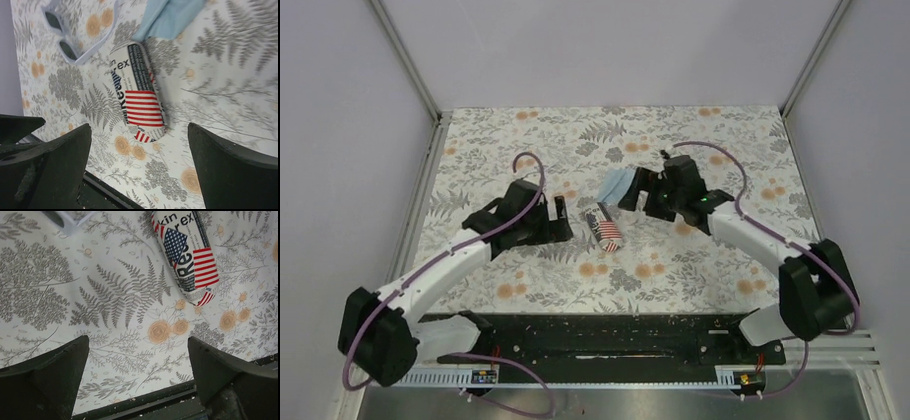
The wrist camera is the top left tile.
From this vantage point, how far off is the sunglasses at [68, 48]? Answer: The depth is 0.347 m.
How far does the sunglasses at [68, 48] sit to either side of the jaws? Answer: 0.145 m to the left, approximately.
